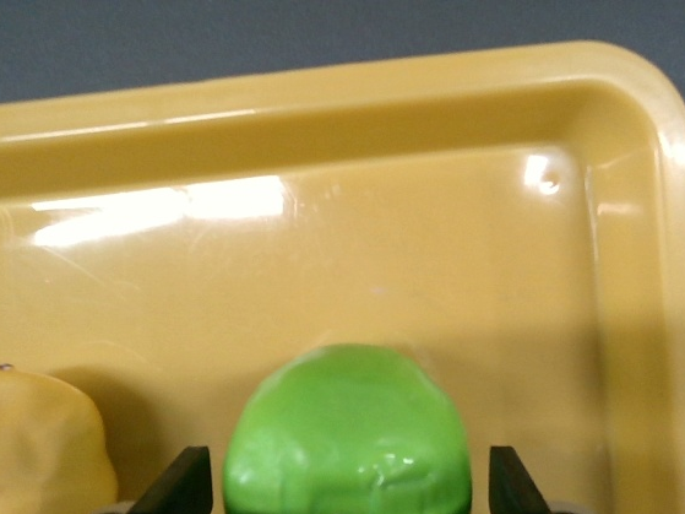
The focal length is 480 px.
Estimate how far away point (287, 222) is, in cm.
18.3
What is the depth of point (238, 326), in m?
0.185
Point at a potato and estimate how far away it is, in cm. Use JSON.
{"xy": [32, 455], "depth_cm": 14.3}
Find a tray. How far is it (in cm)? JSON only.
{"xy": [346, 117], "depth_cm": 15.2}
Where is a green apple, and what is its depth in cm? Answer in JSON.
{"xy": [347, 460], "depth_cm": 12.0}
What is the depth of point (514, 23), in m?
0.181
